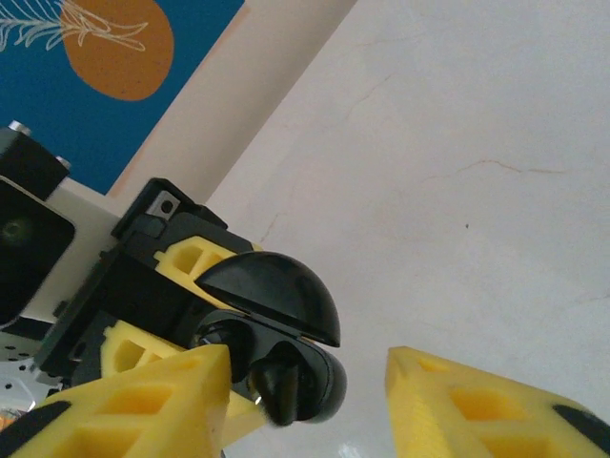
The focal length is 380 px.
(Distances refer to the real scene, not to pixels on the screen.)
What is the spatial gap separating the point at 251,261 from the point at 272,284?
0.01 metres

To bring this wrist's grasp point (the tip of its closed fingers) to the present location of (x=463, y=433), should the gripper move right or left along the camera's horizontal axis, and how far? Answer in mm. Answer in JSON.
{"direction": "right", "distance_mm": 23}

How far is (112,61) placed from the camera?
1.864ft

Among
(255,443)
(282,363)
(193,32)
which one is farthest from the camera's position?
(193,32)

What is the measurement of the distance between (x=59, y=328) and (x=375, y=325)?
274 mm

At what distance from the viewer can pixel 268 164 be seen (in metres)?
0.60

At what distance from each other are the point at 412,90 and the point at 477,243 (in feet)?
0.76

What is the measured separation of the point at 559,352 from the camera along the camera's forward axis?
0.26 m

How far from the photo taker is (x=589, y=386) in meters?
0.24

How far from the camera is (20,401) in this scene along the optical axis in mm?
363

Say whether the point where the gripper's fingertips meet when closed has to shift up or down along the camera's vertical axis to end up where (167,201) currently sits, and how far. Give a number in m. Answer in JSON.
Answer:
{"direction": "up", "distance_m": 0.046}

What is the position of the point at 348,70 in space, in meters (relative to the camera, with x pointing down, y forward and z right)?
(-0.245, 0.575, 0.070)

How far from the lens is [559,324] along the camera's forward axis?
0.873 feet

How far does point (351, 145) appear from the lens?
49.4 centimetres

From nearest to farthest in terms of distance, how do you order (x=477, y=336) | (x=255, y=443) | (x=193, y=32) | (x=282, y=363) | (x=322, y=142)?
(x=282, y=363)
(x=477, y=336)
(x=255, y=443)
(x=322, y=142)
(x=193, y=32)

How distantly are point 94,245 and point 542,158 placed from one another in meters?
0.35

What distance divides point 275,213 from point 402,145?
0.646ft

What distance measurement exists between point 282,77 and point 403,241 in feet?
1.57

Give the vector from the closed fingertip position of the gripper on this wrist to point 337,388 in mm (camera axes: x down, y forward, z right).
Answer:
(9, 6, 8)

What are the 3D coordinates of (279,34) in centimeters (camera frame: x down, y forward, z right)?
(-35.6, 68.3, -4.3)

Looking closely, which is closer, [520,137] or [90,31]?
[520,137]

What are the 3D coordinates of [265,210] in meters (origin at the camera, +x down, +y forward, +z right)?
(-0.027, 0.552, -0.055)

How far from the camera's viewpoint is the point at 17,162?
6.98 inches

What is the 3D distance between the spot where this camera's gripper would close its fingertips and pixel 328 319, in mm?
12

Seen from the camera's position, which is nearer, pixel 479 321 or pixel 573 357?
pixel 573 357

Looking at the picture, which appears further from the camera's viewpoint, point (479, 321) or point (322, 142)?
point (322, 142)

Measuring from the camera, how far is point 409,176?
41.0 cm
